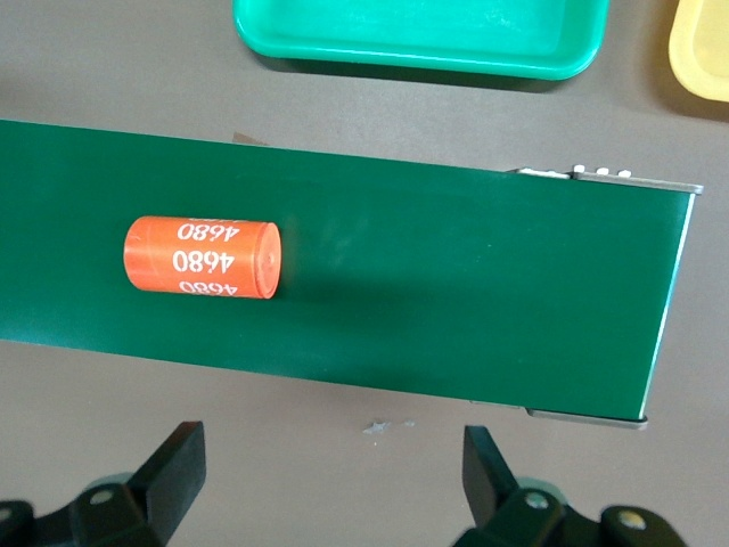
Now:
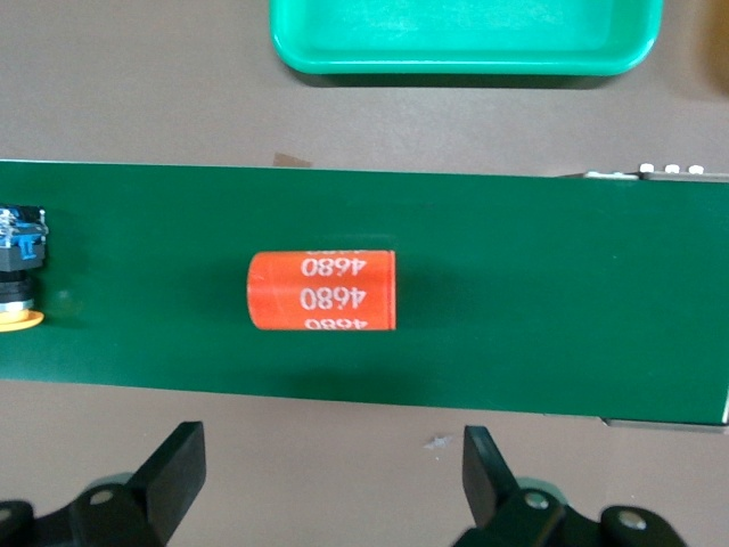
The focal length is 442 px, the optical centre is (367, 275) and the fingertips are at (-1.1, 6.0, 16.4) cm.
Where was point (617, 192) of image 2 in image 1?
[545, 188]
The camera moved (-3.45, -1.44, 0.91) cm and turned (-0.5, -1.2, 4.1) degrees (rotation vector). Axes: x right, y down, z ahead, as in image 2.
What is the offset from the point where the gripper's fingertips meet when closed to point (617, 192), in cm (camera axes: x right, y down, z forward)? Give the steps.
Same point in image 1: (545, 188)
Lens distortion: small
Without the rotation = (545, 188) rotated by (0.5, 1.2, -4.1) degrees = (549, 170)
Parallax in x = 549 − 617 = -68 px
Pixels from centre = 549 − 367 = 182 px
Depth = (focal length × move right − pixels from centre × move ahead) / parallax = (442 × (-3.45) − 182 × 0.91) / (-68) = (-1524.9 − 165.62) / (-68) = -1690.52 / (-68) = 24.9 cm
Right of the camera ≈ 14.3 cm
Down from the camera ≈ -4.7 cm
From the fingertips = (right, down, depth) − fingertips = (14.3, -4.7, 24.9) − (-1.1, 6.0, 16.4) = (15.4, -10.7, 8.5) cm
Between the fingers? no
